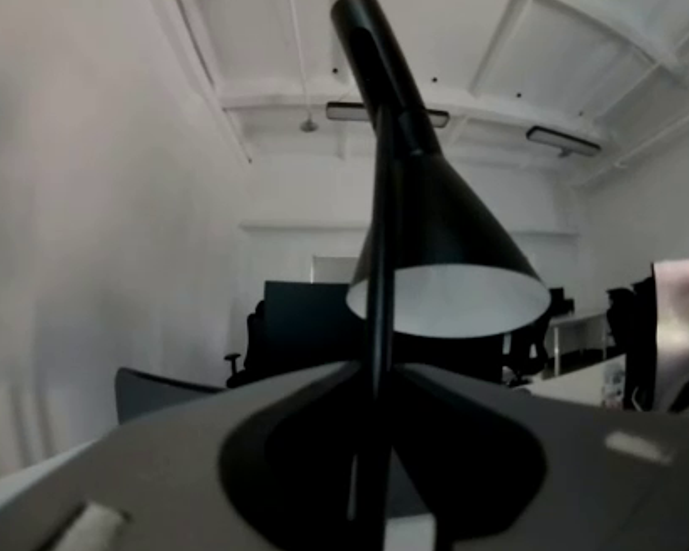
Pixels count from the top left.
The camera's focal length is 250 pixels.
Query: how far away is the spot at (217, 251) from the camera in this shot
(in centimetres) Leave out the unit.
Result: 256.3
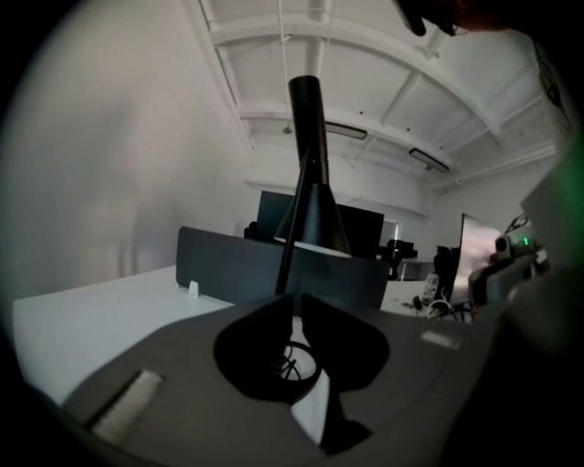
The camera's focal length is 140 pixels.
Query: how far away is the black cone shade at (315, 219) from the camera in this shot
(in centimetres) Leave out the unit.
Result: 18.2
